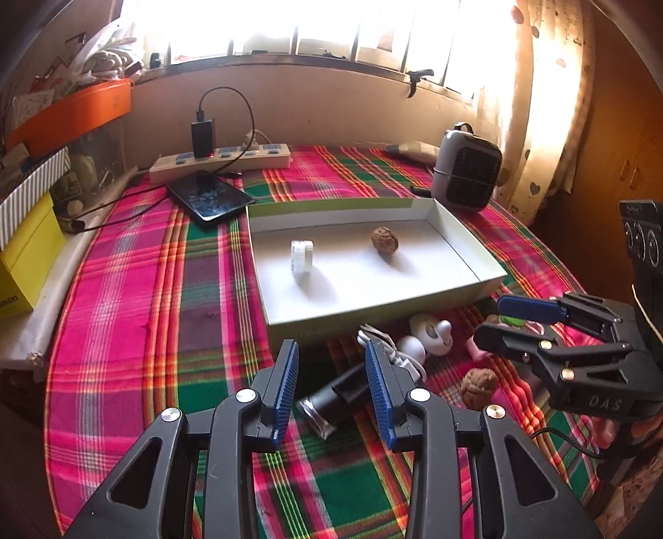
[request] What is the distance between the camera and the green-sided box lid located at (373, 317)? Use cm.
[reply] 18.0
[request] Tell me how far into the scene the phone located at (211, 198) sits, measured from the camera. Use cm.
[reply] 29.4
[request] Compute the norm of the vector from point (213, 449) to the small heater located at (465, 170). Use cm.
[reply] 42.3
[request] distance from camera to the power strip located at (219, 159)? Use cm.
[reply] 36.2
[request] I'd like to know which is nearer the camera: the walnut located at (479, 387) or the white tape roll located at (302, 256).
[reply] walnut
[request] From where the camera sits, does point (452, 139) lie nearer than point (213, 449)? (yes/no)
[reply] no
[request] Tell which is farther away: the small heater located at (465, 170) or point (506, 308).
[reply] small heater located at (465, 170)
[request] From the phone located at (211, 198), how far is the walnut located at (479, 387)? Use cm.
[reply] 34.9
